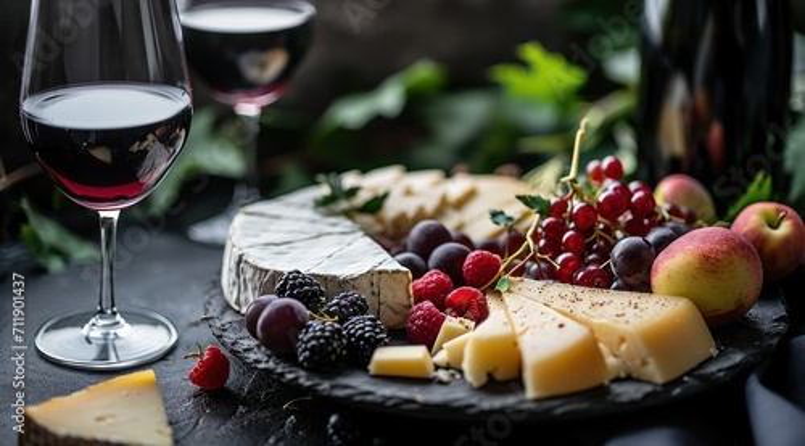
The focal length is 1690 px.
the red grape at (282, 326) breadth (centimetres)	2.6
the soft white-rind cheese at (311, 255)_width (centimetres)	9.7
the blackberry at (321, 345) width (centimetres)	2.2
